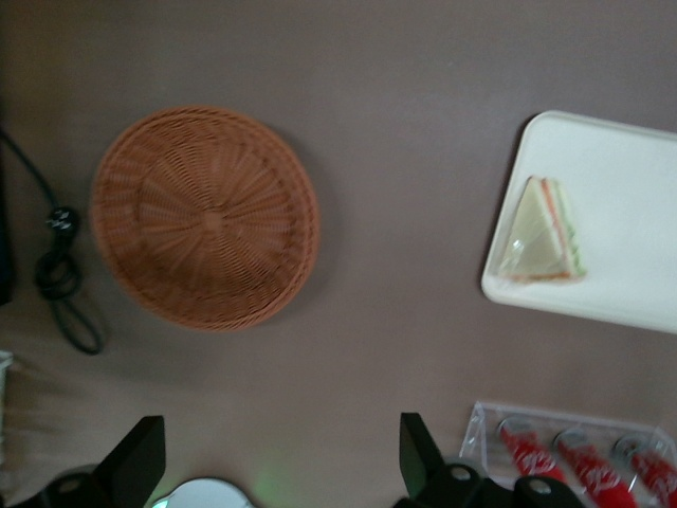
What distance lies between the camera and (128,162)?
524 mm

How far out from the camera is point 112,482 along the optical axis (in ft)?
0.35

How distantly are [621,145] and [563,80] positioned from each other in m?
0.12

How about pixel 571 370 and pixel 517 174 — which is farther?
pixel 571 370

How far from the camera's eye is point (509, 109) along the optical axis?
540 mm

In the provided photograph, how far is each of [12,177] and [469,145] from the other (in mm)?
627

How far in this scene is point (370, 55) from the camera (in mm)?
525

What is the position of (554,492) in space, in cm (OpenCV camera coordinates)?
(4.9, 5.4, 9.4)

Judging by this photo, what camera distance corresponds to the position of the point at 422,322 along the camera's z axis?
61.2 centimetres

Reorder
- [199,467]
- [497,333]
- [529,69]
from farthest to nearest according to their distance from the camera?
[199,467]
[497,333]
[529,69]

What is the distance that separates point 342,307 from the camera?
1.993 ft

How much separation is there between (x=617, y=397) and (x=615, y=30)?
52.8 centimetres

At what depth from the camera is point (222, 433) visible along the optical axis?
661 mm

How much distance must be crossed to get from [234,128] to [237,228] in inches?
5.18

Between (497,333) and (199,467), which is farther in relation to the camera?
(199,467)

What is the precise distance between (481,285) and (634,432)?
13.94 inches

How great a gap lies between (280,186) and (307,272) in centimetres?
11.8

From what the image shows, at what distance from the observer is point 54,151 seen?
55.3cm

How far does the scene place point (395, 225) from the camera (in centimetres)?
57.8

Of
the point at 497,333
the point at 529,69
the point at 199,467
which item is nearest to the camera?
the point at 529,69

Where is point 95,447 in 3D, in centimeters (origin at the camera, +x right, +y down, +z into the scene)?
(-40.4, 30.9, 67.1)

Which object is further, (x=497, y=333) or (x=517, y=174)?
(x=497, y=333)

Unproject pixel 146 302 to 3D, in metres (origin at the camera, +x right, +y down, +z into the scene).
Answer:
(-0.261, 0.057, 0.547)
